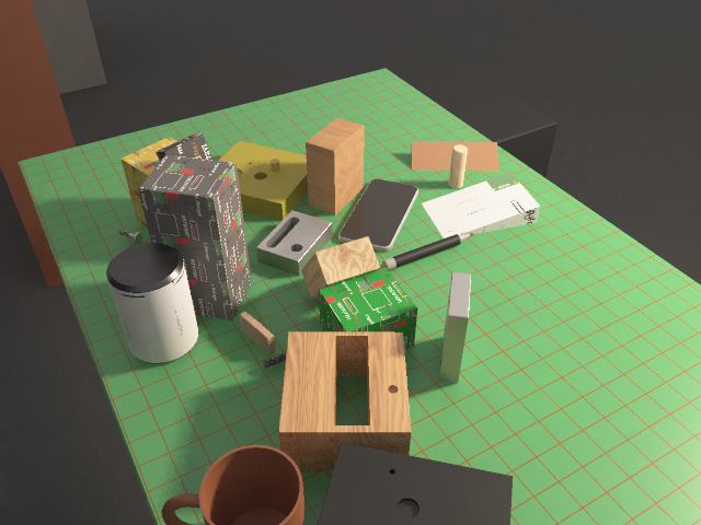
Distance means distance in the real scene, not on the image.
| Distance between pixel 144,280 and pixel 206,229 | 80 mm |
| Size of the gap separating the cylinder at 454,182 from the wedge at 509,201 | 19 mm |
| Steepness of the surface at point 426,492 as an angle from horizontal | 0 degrees |
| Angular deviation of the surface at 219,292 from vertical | 0 degrees |
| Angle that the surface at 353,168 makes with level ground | 90 degrees |
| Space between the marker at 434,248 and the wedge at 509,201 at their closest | 6 mm |
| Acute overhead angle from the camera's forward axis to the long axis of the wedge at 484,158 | 88 degrees |
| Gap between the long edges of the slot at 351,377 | 31 mm |
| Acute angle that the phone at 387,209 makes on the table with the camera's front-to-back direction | 20 degrees |
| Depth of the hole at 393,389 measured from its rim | 5 mm |
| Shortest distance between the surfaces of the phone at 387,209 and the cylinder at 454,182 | 49 mm |
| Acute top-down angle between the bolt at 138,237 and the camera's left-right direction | 26 degrees |
